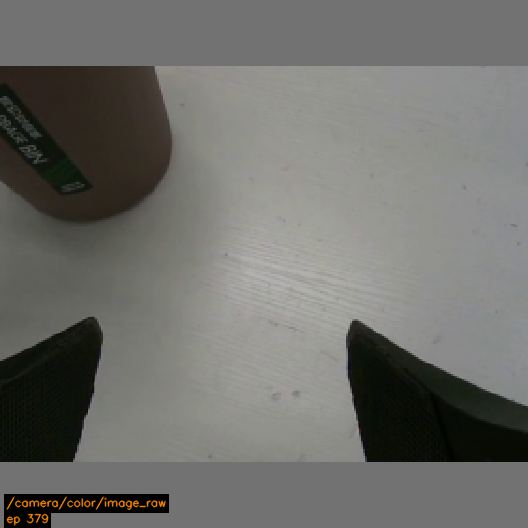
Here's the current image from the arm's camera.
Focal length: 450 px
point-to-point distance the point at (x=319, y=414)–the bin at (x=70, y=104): 0.28 m
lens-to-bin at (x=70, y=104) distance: 0.27 m
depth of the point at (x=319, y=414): 0.34 m
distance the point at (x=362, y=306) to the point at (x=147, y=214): 0.21 m
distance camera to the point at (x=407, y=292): 0.37 m
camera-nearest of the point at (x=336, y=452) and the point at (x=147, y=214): the point at (x=336, y=452)
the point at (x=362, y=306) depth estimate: 0.37 m
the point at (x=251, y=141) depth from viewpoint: 0.43 m
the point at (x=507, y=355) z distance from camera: 0.35 m
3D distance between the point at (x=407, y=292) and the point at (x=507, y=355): 0.09 m
